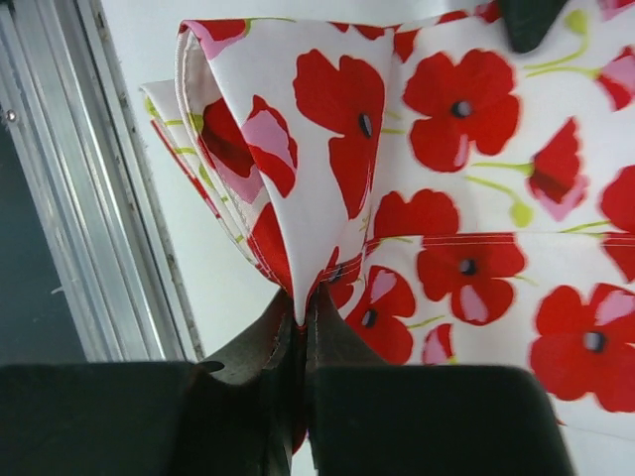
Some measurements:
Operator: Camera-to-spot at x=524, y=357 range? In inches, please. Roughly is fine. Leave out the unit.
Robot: 9
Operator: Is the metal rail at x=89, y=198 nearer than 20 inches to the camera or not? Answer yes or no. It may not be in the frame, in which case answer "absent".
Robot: Yes
